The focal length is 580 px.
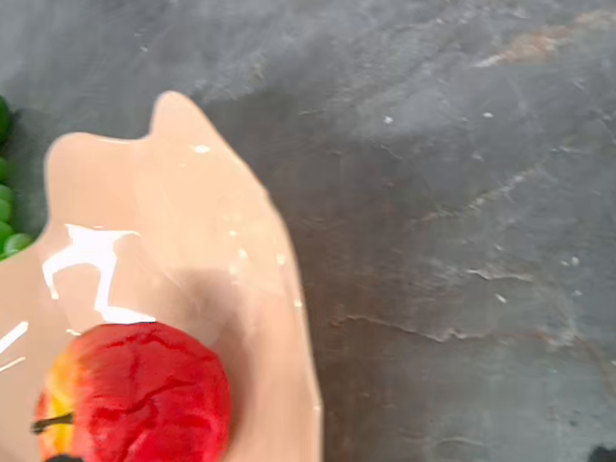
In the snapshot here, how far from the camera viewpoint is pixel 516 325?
7.83 inches

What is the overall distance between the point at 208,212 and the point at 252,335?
56 mm

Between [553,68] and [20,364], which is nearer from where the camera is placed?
[553,68]

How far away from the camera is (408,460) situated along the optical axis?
21.6 centimetres

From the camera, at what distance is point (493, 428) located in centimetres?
19.8

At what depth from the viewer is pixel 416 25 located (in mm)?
249

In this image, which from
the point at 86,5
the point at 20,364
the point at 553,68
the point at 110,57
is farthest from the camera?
the point at 86,5

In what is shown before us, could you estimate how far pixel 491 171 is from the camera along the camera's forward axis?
0.703 ft

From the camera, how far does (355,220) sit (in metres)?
0.251

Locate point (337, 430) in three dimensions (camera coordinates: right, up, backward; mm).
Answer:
(12, -71, -236)

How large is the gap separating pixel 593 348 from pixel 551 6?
0.388ft

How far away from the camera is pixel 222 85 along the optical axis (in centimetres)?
33.3

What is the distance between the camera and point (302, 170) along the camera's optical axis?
27.7 cm

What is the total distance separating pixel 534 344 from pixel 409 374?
1.89 inches

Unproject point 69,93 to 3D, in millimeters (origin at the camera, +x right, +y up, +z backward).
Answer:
(-190, 105, -463)

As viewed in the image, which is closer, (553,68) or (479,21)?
(553,68)

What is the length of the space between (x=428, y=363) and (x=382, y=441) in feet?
0.106

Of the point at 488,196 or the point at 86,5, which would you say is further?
the point at 86,5

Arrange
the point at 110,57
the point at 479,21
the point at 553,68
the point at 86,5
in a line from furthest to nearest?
the point at 86,5, the point at 110,57, the point at 479,21, the point at 553,68

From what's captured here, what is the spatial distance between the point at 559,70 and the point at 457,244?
0.235 ft

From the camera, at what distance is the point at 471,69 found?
0.227 m

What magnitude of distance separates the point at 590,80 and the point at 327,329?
138mm

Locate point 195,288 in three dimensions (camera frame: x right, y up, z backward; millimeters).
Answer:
(-54, -24, -291)
